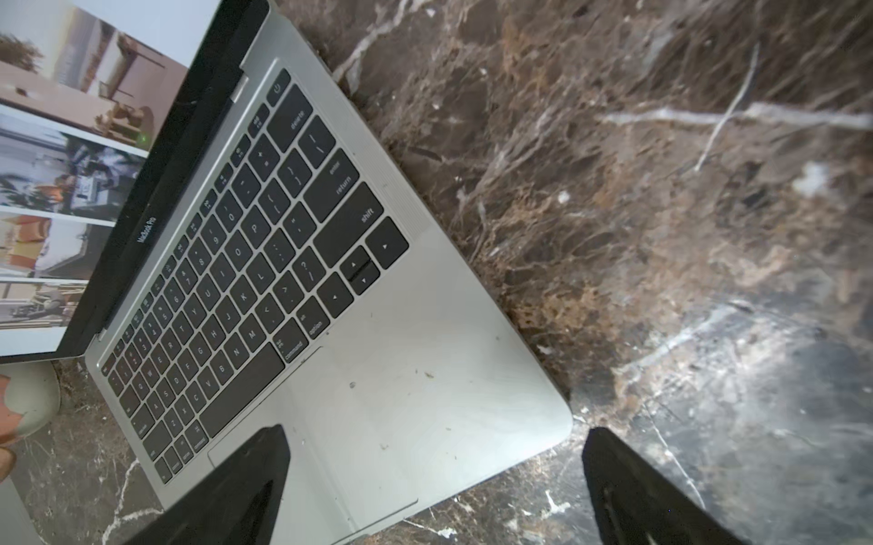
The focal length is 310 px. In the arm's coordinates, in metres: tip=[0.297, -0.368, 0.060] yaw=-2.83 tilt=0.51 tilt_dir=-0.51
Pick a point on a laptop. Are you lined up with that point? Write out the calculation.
Laptop: pixel (280, 296)
Spot straight below the gripper: (464, 389)
Offset right in the picture ≈ -0.100 m
Offset up in the picture ≈ 0.031 m
Picture right, in the arm's axes = (cos(yaw), sin(yaw)) = (cos(-2.83), sin(-2.83)) = (-0.952, -0.307)
Picture up, in the arm's axes = (-sin(yaw), cos(yaw)) = (0.307, -0.952)
Move = offset right · picture right + offset up · picture up = -0.100 · (-0.952, -0.307) + 0.031 · (0.307, -0.952) = (0.105, 0.001) m
New position = tip + move = (0.297, -0.368) + (0.105, 0.001) = (0.402, -0.367) m
Distance to move = √(0.105² + 0.001²) = 0.105 m
Lined up (within 0.02 m)? 0.105 ≥ 0.02, so no
